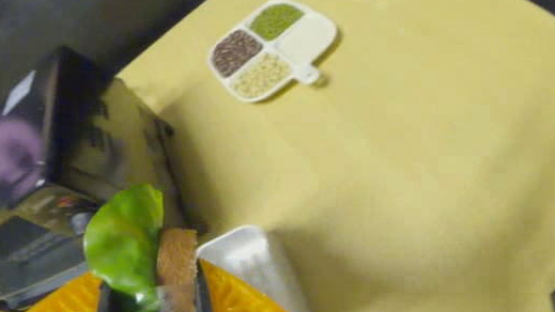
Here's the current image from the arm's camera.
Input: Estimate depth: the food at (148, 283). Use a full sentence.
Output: The food at (148, 283) lies at roughly 0.110 meters from the camera.
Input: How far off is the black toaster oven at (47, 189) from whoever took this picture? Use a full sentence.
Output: The black toaster oven at (47, 189) appears at a camera distance of 0.186 meters.
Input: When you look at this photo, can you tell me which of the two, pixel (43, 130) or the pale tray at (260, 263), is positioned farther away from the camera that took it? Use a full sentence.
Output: Seen from the camera, of pixel (43, 130) and the pale tray at (260, 263) the further one is the pale tray at (260, 263).
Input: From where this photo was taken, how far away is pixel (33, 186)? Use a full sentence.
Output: In camera coordinates, pixel (33, 186) has a depth of 0.183 meters.
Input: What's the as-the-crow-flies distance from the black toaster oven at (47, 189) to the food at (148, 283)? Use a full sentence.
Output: Between the black toaster oven at (47, 189) and the food at (148, 283), the distance is 0.128 meters.
